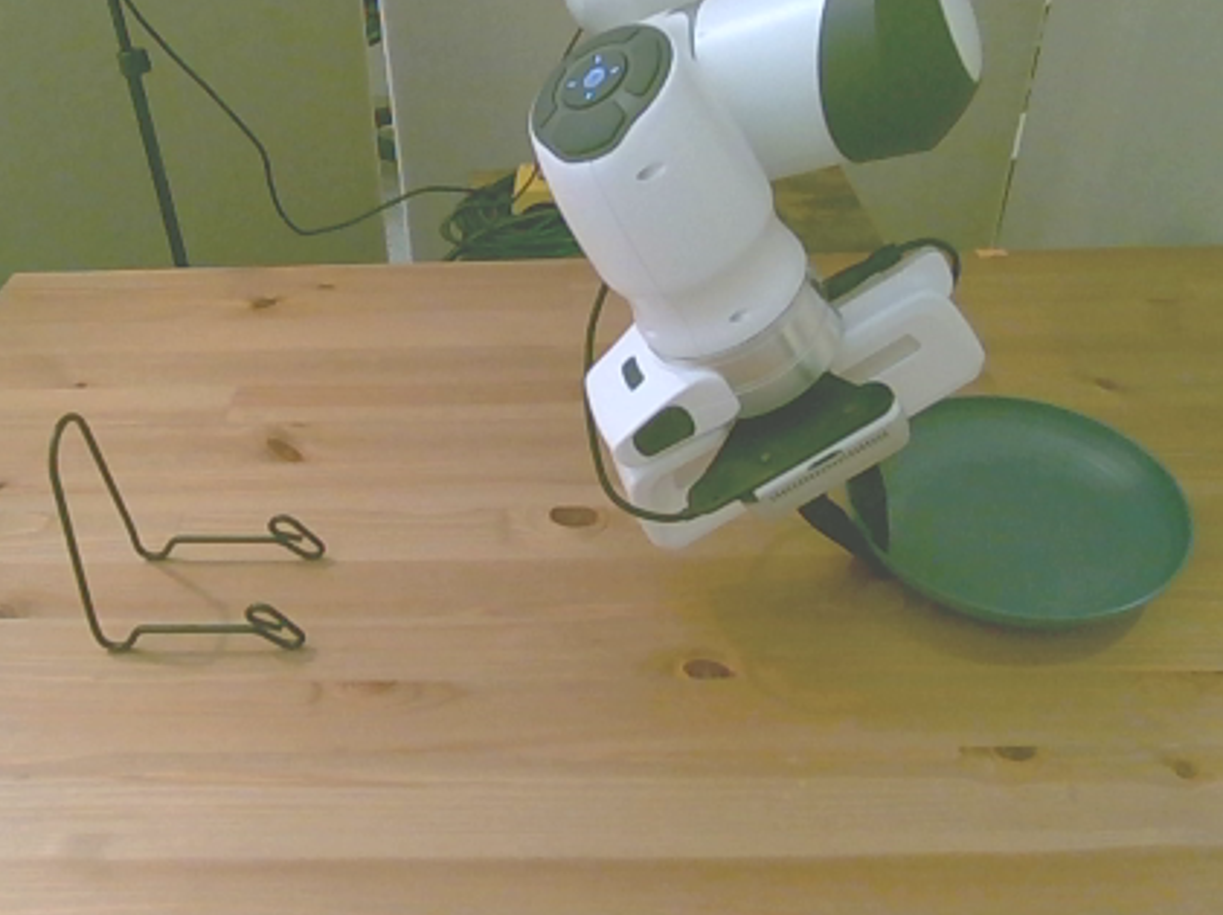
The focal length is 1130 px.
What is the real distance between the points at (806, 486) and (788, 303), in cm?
14.3
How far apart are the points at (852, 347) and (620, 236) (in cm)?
15.1
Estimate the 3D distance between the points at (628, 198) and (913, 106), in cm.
13.3
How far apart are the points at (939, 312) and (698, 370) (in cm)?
12.8
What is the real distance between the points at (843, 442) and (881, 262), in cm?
10.1
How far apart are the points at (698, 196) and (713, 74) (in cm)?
8.2
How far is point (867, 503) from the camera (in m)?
0.63
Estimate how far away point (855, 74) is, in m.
0.48
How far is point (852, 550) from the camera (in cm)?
64.9
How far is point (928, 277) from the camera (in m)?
0.56
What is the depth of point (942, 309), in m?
0.55
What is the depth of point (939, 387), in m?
0.58
